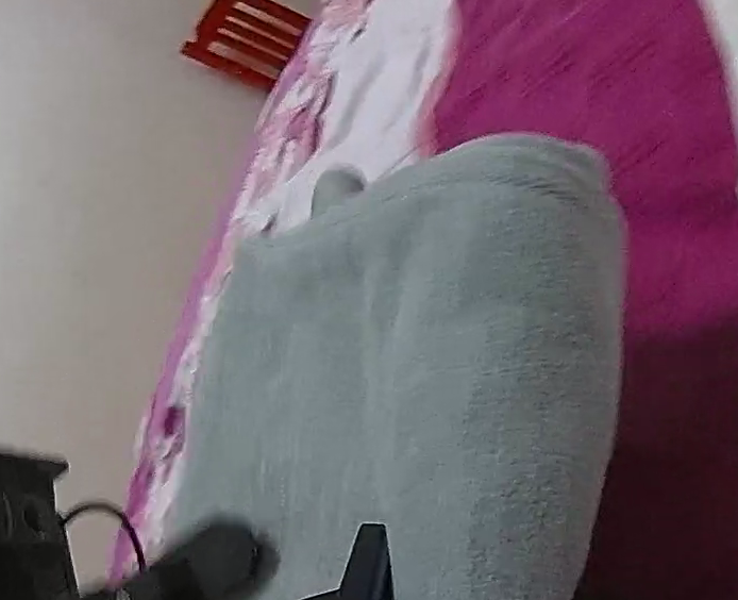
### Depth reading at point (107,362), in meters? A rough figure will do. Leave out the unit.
1.8

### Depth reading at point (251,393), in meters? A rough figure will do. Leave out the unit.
0.2

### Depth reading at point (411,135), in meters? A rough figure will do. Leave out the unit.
0.4

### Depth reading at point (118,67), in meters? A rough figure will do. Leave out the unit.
2.1

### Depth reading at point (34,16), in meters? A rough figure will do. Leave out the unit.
2.0

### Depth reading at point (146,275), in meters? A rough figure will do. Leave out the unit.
1.9

